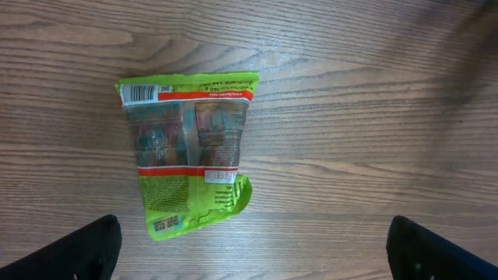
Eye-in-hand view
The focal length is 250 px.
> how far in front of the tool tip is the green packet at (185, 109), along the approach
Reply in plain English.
Along the gripper's pointing direction, the green packet at (185, 109) lies ahead of the fingertips by 16.2 cm.
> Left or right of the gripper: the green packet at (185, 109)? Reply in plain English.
The side of the gripper that the green packet at (185, 109) is on is the left.
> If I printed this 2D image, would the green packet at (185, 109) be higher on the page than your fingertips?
Yes.
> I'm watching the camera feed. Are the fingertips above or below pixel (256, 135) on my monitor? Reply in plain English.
The fingertips appear below pixel (256, 135) in the picture.
